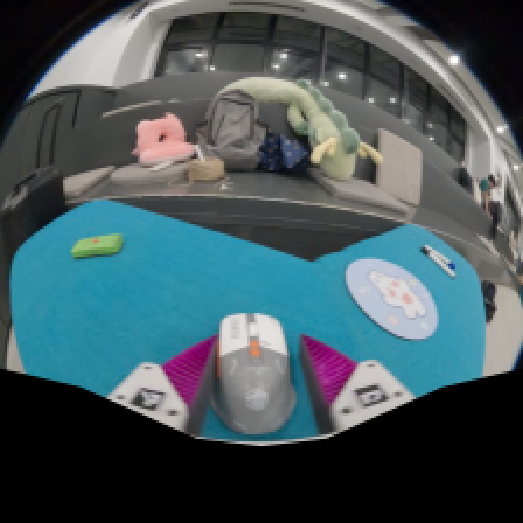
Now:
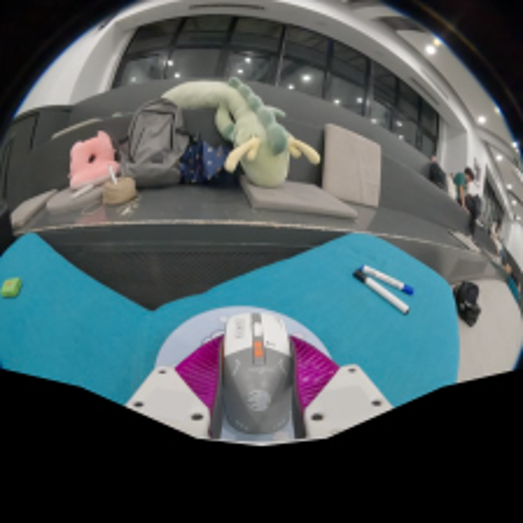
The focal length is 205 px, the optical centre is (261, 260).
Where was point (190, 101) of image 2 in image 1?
[261, 95]
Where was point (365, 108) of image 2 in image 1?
[401, 110]
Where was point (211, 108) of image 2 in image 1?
[283, 105]
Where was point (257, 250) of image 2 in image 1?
[342, 231]
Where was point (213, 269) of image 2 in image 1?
[305, 244]
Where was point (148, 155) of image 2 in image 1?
[230, 140]
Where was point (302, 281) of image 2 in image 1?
[394, 250]
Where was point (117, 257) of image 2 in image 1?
[219, 228]
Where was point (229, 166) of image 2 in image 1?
[314, 159]
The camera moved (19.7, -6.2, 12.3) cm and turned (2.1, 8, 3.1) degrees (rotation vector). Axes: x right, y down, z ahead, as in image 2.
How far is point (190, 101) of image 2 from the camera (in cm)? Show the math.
Match in image 1: (261, 95)
Lens distortion: too large to triangulate
Estimated depth: about 77.1 cm
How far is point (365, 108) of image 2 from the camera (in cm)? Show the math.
Match in image 1: (401, 110)
Lens distortion: too large to triangulate
Estimated depth: about 205.1 cm
